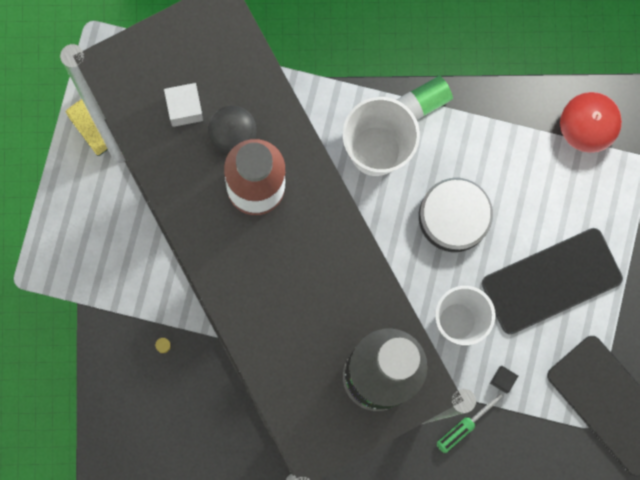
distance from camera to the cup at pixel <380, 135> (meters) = 1.78
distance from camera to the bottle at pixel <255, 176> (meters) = 1.21
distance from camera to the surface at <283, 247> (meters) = 1.32
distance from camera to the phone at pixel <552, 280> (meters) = 1.76
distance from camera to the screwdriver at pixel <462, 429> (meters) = 1.72
